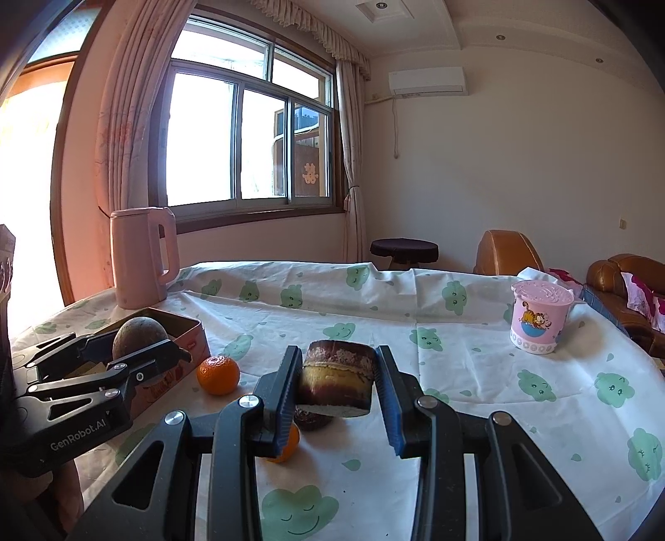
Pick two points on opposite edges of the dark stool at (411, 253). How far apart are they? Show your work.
Real span ≈ 55.2 cm
Edges: (373, 253), (438, 253)
Span in the image = 438 - 373 = 65 px
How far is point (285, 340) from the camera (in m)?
0.345
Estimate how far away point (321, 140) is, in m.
2.159
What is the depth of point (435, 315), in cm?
38.9
